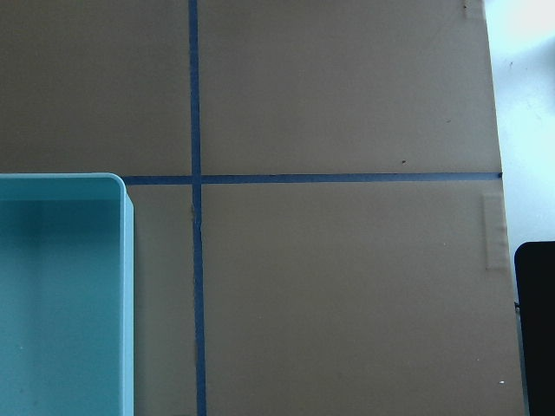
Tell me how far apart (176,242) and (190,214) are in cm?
3.5

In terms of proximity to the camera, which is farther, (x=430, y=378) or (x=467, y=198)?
(x=467, y=198)

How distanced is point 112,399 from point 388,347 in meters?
0.32

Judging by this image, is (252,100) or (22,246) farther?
(252,100)

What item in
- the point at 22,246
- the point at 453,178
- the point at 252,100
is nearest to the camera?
the point at 22,246

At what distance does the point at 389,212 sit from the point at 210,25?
320mm

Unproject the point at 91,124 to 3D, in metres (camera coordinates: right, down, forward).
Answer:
(-0.211, -0.093, 0.452)

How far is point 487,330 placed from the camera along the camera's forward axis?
1.682 feet

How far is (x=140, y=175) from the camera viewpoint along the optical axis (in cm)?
45.6

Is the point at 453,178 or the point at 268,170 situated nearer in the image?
the point at 268,170

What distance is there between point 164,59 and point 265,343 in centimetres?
35.4

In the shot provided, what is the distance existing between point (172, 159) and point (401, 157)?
287mm

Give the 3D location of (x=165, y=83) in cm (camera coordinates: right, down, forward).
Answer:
(-13.3, -14.5, 47.2)

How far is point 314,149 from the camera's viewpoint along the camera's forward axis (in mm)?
497

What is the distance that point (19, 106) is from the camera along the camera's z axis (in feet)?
1.44

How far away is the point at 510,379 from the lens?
20.12 inches

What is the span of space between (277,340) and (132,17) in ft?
1.36

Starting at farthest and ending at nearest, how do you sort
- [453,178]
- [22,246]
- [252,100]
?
[453,178] → [252,100] → [22,246]

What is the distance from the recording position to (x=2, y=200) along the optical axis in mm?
424

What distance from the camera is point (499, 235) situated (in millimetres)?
532

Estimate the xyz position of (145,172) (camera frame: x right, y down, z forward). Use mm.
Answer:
(-152, -40, 457)

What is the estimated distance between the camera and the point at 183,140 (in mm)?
469

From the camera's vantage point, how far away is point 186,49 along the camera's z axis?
1.576 ft
